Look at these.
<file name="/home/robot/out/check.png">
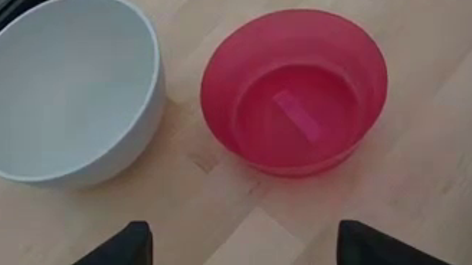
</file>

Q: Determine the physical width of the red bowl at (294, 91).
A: 11.5 cm.
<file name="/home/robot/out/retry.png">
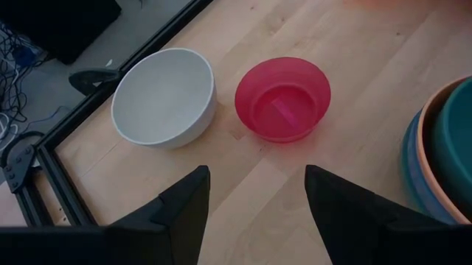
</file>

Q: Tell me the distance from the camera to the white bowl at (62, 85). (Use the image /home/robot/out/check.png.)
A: 38.5 cm.
